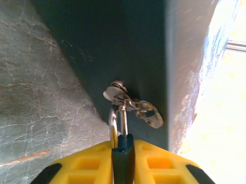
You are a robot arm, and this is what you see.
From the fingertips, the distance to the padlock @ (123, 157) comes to 22 mm.
